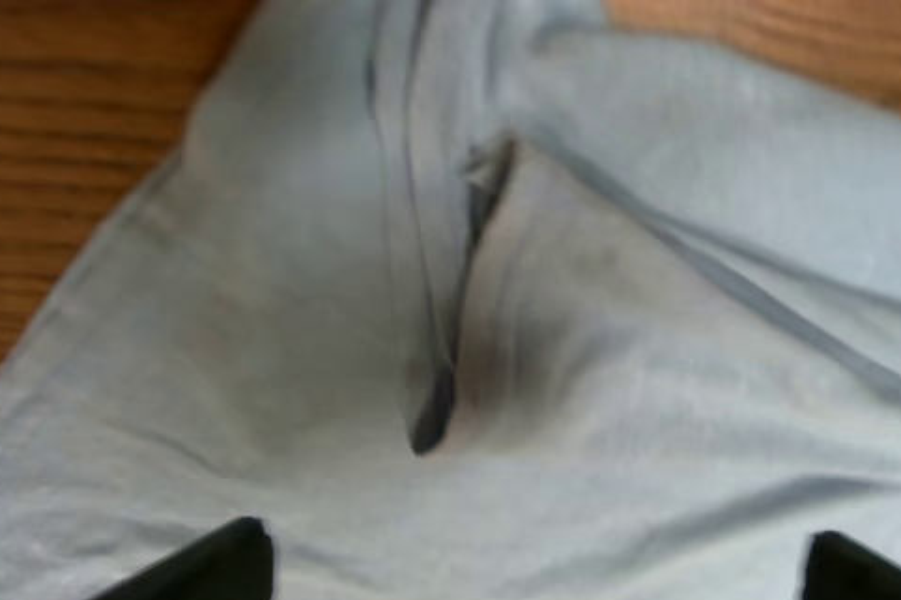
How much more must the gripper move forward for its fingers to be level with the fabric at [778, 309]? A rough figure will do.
10 centimeters.

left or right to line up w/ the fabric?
Right.

